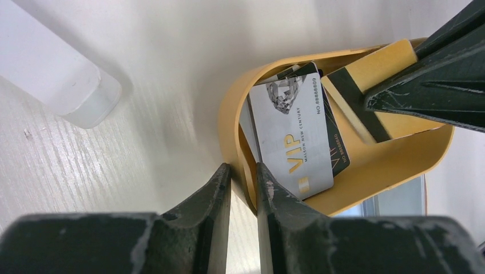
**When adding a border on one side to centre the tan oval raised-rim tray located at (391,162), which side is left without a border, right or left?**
Left

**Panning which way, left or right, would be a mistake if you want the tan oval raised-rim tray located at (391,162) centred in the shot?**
Left

